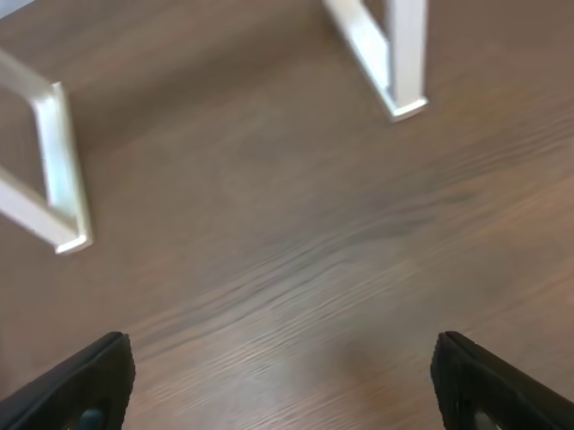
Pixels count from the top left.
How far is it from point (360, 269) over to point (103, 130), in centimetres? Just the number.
25.9

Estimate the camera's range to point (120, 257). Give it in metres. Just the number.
0.309

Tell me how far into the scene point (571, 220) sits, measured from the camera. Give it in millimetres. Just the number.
264

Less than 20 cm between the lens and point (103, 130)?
No.

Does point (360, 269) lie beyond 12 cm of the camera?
Yes.

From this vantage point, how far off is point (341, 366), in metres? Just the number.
0.257

